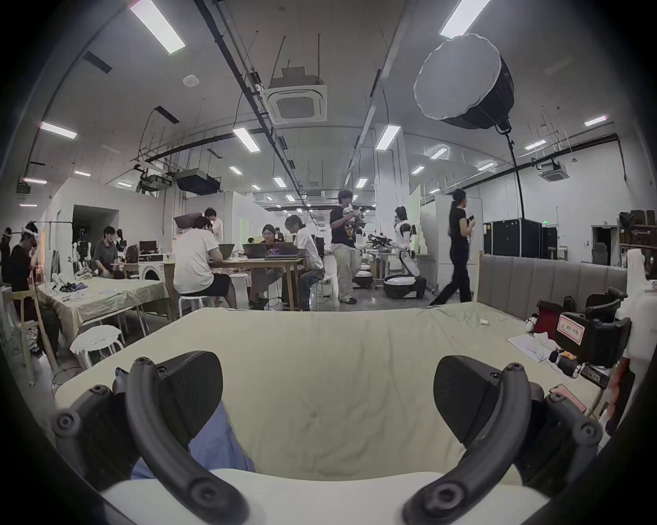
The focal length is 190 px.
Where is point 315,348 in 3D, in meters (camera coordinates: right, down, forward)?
(-0.055, 0.337, 0.723)

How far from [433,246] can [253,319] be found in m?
3.21

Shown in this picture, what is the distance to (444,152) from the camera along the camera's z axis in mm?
5889

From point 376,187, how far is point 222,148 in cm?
582.6

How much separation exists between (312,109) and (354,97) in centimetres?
232.2

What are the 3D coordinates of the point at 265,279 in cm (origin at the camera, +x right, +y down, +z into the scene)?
(-83.5, 21.9, 247.4)

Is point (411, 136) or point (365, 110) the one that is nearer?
point (365, 110)

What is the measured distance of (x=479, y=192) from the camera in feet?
19.68

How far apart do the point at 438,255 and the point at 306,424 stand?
3310 mm

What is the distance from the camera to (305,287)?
7.651 feet

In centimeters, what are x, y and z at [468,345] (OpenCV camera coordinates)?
(57.1, 33.7, 61.9)

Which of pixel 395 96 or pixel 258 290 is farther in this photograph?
pixel 395 96

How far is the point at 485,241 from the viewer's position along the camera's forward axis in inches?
148.79

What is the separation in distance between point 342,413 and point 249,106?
18.058ft

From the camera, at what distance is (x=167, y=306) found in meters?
1.54

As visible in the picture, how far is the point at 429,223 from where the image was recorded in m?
3.31

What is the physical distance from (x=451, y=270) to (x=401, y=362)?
3.02 meters

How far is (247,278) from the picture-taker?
292.3 cm

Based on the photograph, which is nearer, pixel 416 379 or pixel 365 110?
pixel 416 379

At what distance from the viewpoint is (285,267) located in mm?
1922

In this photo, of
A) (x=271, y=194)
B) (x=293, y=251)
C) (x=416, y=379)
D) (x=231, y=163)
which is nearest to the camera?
(x=416, y=379)

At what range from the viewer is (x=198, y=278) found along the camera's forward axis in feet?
4.85

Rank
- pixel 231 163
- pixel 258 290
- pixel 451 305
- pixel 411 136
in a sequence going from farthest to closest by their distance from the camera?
1. pixel 231 163
2. pixel 411 136
3. pixel 258 290
4. pixel 451 305
